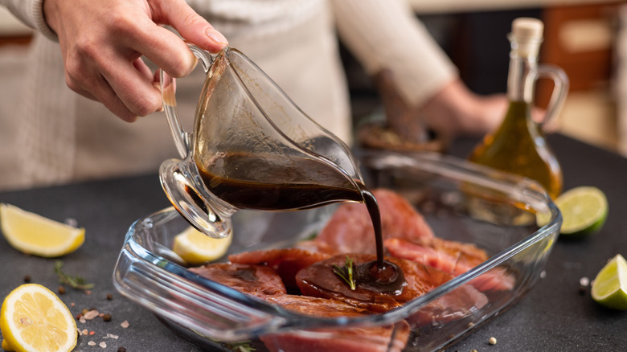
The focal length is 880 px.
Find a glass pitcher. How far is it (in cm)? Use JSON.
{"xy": [249, 149], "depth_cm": 63.6}
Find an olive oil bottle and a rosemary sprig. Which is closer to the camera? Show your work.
Olive oil bottle: pixel (518, 120), depth: about 84.0 cm
Rosemary sprig: pixel (71, 279), depth: about 72.0 cm
Depths: 72.0 < 84.0
Closer to the camera: rosemary sprig
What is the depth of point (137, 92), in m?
0.637
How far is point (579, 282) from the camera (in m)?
0.742
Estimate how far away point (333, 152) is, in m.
0.649
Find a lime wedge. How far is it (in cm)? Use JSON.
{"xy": [580, 211], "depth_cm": 82.5}
